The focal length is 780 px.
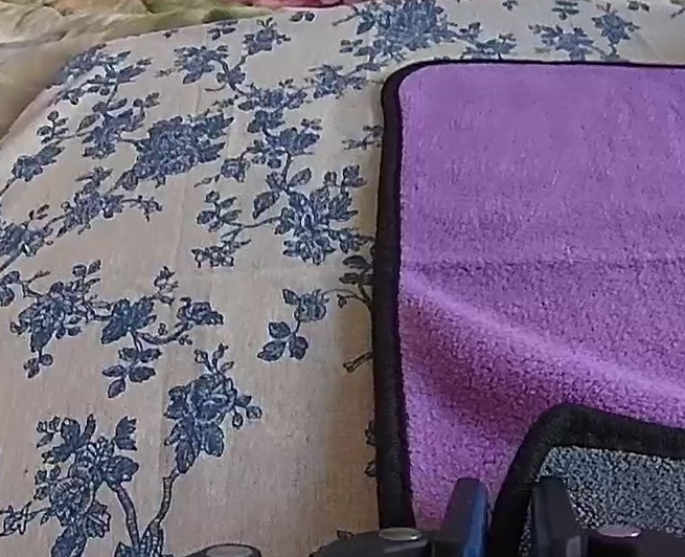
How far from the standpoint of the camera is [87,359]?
0.257m

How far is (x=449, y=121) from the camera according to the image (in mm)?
363

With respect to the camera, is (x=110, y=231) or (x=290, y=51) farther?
(x=290, y=51)

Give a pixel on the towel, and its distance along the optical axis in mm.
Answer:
[676, 230], 282 mm

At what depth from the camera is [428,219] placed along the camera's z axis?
0.299 metres

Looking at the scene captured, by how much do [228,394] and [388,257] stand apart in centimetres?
7.8

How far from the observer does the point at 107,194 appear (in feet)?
1.117

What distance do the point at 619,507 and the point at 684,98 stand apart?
0.956 ft

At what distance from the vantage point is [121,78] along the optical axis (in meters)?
0.447

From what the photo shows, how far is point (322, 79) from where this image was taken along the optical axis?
423 millimetres

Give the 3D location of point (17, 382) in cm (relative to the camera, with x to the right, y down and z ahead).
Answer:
(-11.4, 3.4, 25.1)

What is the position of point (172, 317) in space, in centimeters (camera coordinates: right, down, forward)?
(-6.1, 1.3, 27.1)

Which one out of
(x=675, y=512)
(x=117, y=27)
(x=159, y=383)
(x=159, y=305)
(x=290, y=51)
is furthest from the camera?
(x=117, y=27)

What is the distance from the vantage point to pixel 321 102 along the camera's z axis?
39.7 cm

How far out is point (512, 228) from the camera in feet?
0.955

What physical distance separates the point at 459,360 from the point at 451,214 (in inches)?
3.37

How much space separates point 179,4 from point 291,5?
0.095 m

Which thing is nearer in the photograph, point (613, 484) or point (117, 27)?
point (613, 484)

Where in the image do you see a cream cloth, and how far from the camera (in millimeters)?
(121, 304), 278 millimeters
